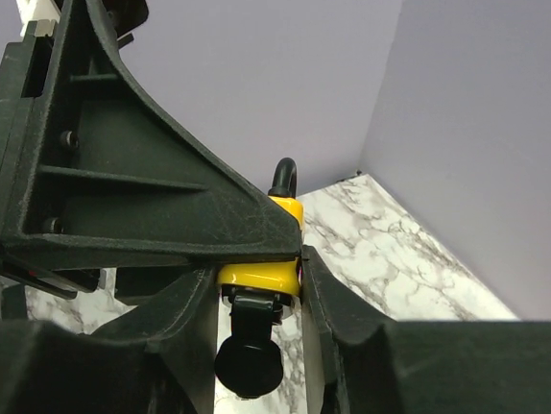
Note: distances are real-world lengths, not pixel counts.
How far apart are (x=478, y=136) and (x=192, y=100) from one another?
18.10 inches

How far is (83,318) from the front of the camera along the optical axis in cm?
57.4

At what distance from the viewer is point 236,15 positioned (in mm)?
528

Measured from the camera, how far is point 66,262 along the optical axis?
0.109m

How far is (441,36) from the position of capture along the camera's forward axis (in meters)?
0.607

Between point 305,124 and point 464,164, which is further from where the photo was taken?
point 305,124

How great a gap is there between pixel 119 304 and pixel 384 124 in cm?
60.7

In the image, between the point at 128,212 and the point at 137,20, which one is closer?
the point at 128,212

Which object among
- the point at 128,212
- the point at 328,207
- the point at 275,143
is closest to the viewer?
the point at 128,212

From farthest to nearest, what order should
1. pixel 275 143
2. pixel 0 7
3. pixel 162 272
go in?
pixel 275 143, pixel 0 7, pixel 162 272

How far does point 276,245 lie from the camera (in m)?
0.118

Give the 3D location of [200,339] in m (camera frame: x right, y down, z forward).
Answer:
(-0.020, 0.036, 0.102)

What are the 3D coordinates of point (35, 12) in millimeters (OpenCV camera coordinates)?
(-94, -76, 146)

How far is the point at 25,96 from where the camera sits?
12.5cm

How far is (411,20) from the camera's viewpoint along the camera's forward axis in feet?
2.126

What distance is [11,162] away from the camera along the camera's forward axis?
107mm

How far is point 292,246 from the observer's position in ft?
0.387

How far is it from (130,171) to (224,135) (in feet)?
1.773

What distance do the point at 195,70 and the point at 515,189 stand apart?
0.519m

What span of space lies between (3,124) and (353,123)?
0.738m

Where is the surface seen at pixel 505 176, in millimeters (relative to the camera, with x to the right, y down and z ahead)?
(359, -48, 582)

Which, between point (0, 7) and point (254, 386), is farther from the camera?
point (0, 7)

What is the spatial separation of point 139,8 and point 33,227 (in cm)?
14.2
